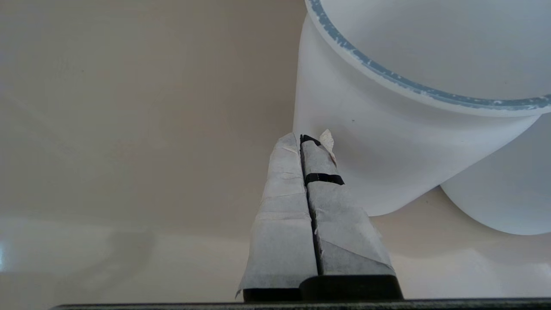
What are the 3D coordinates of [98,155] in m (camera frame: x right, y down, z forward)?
(-0.138, -0.001, 0.212)

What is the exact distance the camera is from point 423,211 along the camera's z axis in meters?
0.20

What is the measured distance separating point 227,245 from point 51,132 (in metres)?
0.17

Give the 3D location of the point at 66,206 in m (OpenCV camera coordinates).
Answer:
(-0.149, 0.035, 0.194)

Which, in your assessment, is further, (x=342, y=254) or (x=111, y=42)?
(x=111, y=42)

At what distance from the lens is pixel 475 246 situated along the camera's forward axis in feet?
0.61

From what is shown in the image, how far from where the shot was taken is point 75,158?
8.30 inches

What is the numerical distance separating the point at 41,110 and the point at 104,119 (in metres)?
0.06

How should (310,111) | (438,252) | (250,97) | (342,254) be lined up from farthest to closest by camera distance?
(250,97)
(438,252)
(310,111)
(342,254)

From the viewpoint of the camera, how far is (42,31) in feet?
0.90

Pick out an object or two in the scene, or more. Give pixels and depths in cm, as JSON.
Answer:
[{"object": "white cup", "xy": [409, 128], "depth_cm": 9.4}]

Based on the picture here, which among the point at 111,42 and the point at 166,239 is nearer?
the point at 166,239

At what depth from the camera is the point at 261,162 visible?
21.0cm

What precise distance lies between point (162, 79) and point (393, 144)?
21.6cm

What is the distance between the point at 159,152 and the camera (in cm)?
21.4

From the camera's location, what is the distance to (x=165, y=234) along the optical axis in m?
0.19

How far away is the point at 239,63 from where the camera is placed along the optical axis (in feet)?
0.84

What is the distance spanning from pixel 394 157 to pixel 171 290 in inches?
5.97
